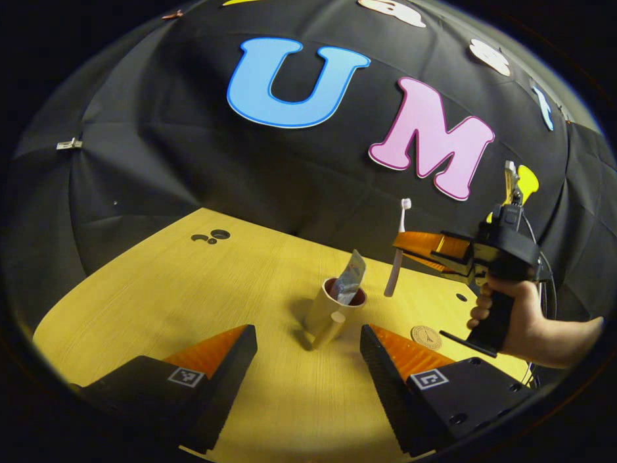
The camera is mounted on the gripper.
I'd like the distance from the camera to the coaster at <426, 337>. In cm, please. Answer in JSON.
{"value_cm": 34.7}
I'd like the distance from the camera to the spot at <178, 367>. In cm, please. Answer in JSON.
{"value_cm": 6.5}
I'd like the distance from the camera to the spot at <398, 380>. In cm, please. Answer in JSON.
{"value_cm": 6.8}
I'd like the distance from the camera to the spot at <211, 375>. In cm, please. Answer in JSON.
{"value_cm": 7.0}
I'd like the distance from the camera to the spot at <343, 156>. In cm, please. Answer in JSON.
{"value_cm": 48.0}
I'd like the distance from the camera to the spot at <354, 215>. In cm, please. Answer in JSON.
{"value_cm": 56.9}
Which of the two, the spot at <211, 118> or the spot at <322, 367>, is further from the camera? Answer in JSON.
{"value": "spot at <211, 118>"}
